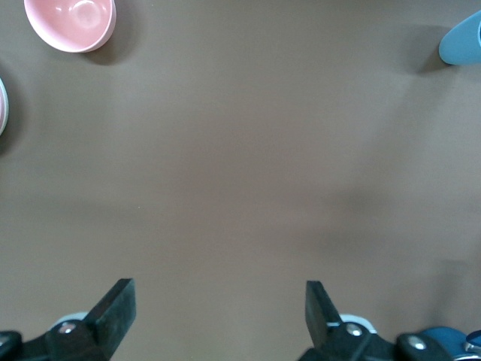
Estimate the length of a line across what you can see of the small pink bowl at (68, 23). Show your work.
Physical size: about 12.4 cm
Edge pixels: (32, 26), (114, 26)
Size in pixels = 114 - 32 = 82 px
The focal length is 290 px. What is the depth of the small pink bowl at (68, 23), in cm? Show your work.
Distance = focal length * physical size / size in pixels = 290 * 12.4 / 82 = 43.9 cm
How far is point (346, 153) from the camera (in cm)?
52.8
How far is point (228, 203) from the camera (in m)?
0.554
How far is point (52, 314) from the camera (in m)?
0.620
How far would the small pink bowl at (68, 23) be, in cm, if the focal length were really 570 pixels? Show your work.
Distance = focal length * physical size / size in pixels = 570 * 12.4 / 82 = 86.2 cm
